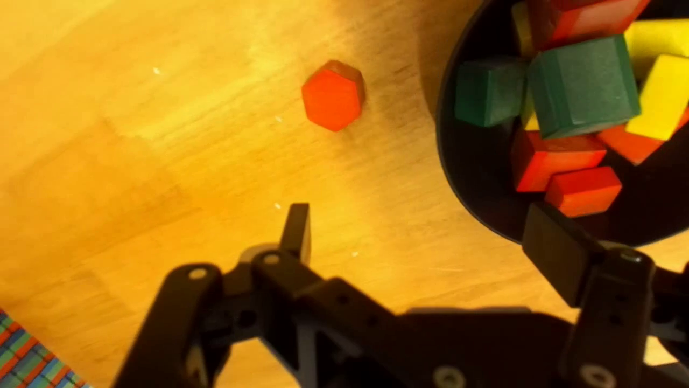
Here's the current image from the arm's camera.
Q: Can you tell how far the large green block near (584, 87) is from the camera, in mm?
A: The z-distance from the camera to the large green block near (584, 87) is 182 millimetres.
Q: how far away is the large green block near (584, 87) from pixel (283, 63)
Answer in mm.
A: In the real scene, pixel (283, 63) and the large green block near (584, 87) are separated by 175 millimetres, point to point.
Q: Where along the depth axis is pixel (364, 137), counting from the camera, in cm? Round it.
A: Along the camera's viewing axis, pixel (364, 137) is 28 centimetres out.
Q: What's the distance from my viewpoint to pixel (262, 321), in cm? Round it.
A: From the lens, pixel (262, 321) is about 11 centimetres away.
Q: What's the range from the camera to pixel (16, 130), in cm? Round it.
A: The distance between the lens and pixel (16, 130) is 31 centimetres.
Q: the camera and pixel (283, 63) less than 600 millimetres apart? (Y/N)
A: Y
